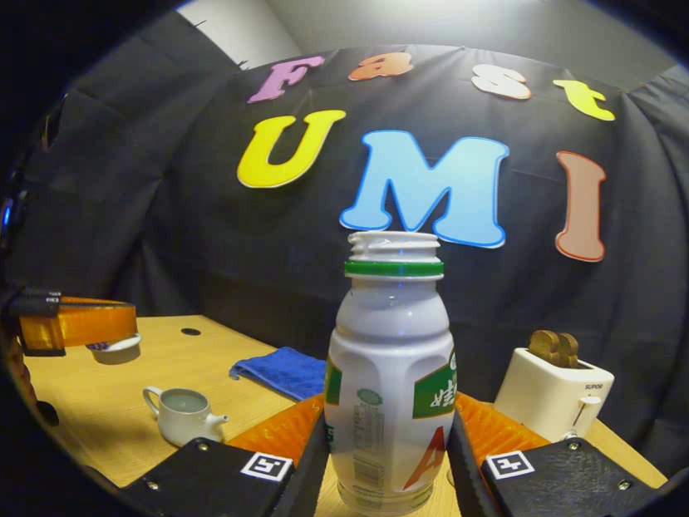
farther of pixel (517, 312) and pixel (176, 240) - pixel (176, 240)
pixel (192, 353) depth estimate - 19 inches
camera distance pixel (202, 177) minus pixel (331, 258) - 8 inches
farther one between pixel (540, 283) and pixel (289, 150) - pixel (289, 150)
